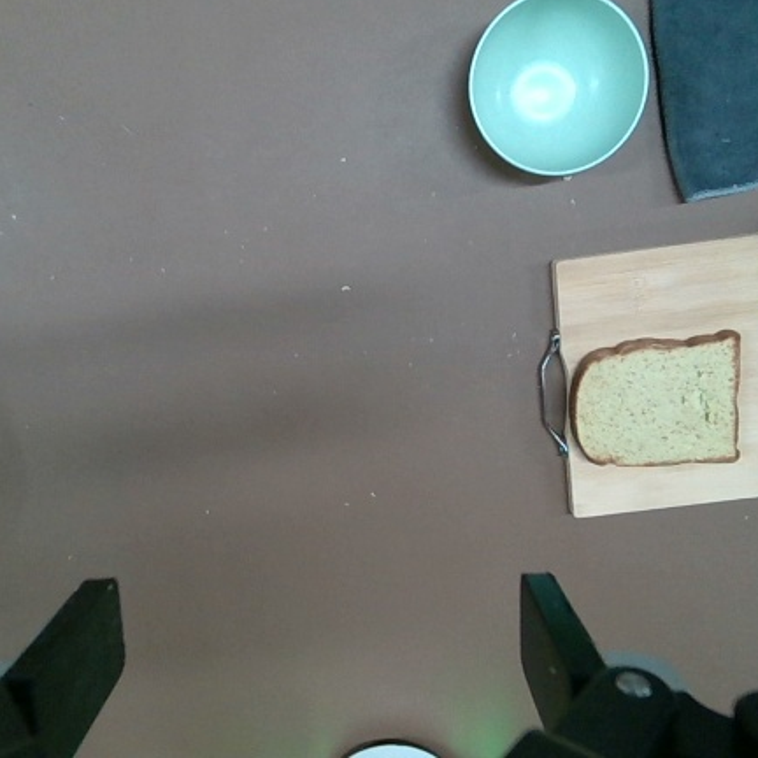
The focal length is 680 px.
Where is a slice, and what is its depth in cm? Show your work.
Pixel: (653, 402)
Edges: (570, 404), (736, 396)
Apparent size = √((736 − 570)² + (404 − 396)²) = 166 px
Physical size ≈ 14.9 cm
Depth = focal length × physical size / apparent size = 680 × 14.9 / 166 = 61.0 cm
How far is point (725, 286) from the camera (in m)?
0.58
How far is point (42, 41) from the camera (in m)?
0.55
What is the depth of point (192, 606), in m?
0.66
